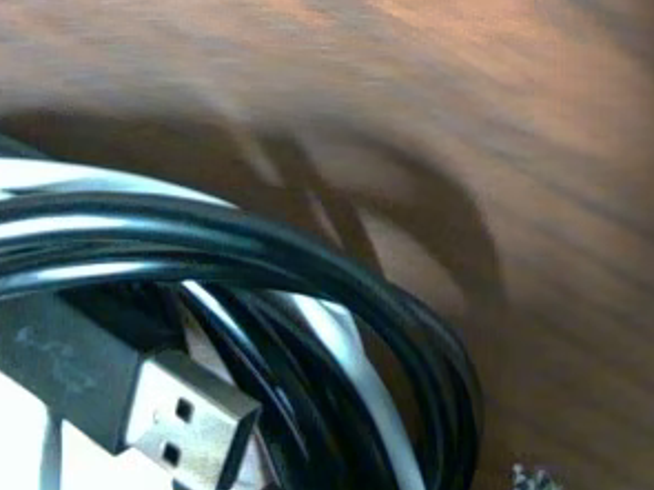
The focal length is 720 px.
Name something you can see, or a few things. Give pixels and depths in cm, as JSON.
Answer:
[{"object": "black USB plug", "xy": [147, 411], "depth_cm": 8.4}]

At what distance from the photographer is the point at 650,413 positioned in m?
0.093

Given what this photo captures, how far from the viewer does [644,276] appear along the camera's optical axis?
0.093 m

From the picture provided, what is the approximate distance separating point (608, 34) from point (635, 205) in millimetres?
22

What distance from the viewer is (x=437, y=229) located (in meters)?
0.094

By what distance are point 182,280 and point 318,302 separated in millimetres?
16

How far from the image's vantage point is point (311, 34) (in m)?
0.095

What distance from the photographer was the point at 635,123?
9.2 cm

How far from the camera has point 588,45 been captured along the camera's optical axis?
92mm

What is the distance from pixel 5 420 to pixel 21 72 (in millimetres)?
46

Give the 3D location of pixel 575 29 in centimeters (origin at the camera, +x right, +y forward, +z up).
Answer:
(3.2, 9.2, 2.8)

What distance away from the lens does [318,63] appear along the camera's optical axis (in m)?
0.095

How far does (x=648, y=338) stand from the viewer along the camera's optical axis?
9.3cm

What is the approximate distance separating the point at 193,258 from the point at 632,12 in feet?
0.208

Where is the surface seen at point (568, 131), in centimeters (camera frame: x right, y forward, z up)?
(3.2, 9.3, 1.5)
